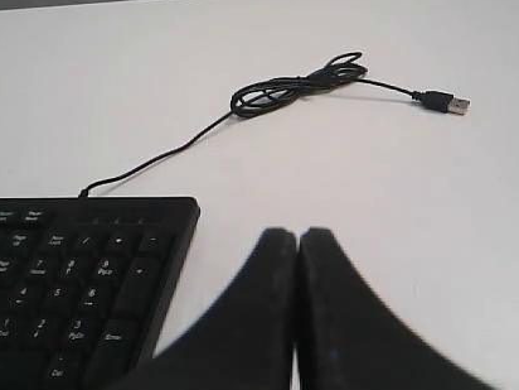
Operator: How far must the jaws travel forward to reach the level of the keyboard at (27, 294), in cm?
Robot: 17.7
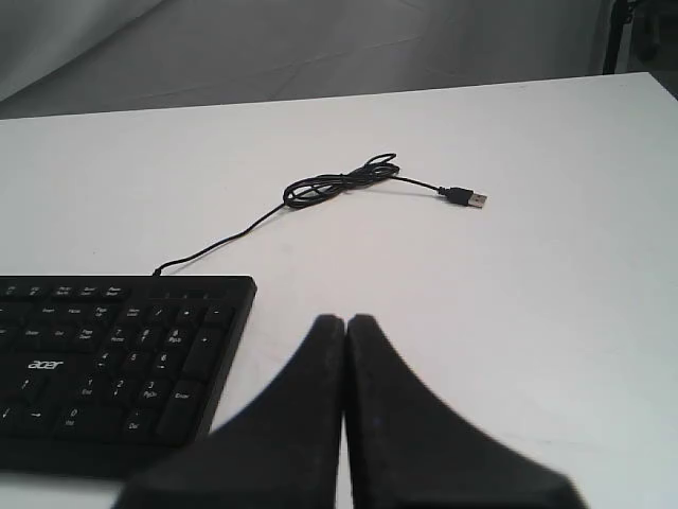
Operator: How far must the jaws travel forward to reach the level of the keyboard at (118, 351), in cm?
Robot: 18.0
